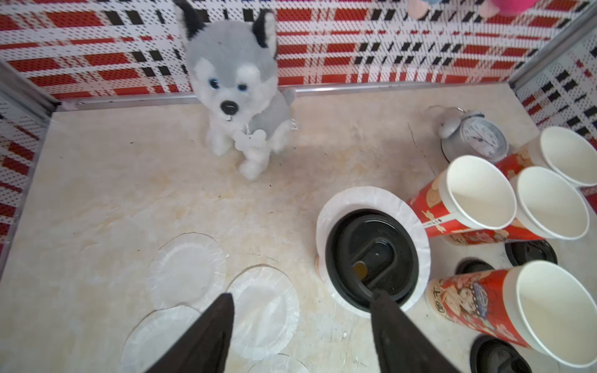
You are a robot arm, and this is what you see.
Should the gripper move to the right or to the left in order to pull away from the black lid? Left
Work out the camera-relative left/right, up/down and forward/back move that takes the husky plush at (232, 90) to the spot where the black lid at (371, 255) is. Right by 15.1 cm, down by 17.2 cm, back by 6.7 cm
